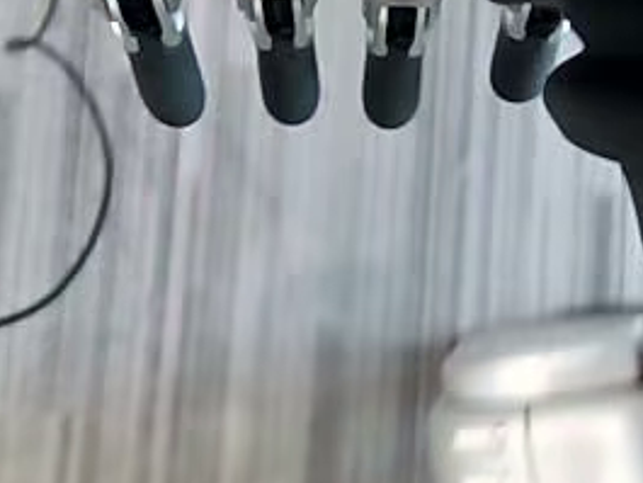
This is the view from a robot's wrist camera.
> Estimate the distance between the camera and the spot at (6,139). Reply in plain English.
Roughly 684 millimeters from the viewpoint.
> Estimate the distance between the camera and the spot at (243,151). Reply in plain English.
Roughly 655 millimeters from the viewpoint.
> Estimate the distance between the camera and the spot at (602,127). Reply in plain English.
Roughly 72 millimeters from the viewpoint.
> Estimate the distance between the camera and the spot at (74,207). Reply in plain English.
Roughly 667 millimeters from the viewpoint.
